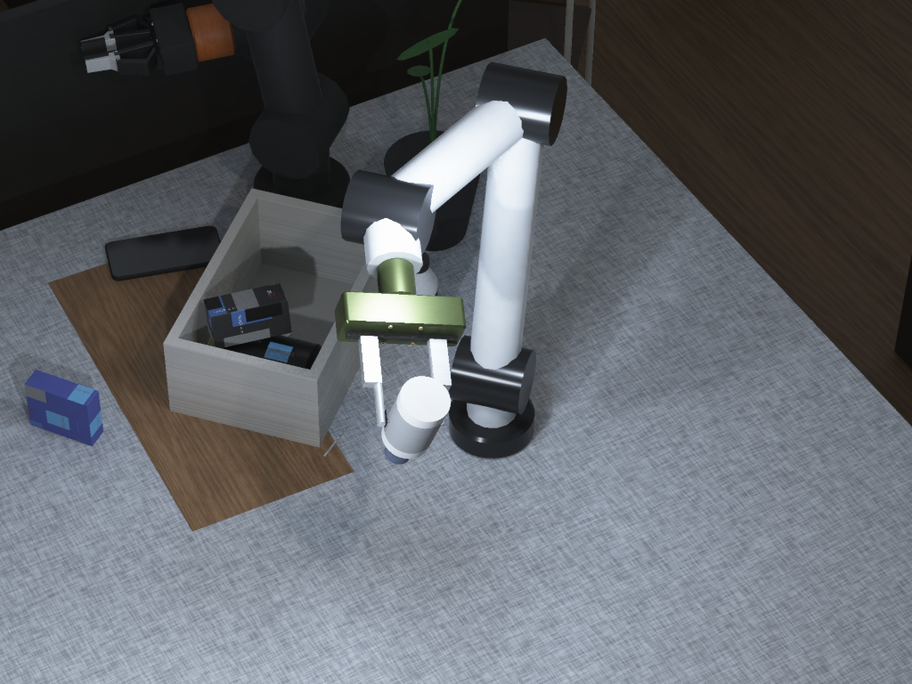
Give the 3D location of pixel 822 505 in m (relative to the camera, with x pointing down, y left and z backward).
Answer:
(0.199, -0.446, -3.179)

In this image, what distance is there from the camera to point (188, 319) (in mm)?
3225

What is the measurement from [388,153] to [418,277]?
0.764 ft

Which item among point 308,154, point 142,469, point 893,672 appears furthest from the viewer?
point 308,154

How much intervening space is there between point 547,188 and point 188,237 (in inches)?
19.55

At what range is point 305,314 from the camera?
11.154ft

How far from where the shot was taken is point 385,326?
2.833 meters

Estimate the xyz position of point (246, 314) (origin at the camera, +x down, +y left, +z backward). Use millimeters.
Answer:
(-33, 258, -3214)

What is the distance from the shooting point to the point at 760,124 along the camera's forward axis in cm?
494.9

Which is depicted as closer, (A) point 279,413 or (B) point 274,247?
(A) point 279,413

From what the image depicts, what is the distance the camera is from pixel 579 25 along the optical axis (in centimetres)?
440.0

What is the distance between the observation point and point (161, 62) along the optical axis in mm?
3501

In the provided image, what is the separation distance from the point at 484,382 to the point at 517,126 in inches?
13.78

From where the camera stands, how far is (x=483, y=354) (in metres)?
3.150

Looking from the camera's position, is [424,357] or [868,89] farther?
[868,89]

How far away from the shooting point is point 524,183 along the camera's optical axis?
9.936 feet

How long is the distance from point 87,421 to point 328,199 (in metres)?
0.507
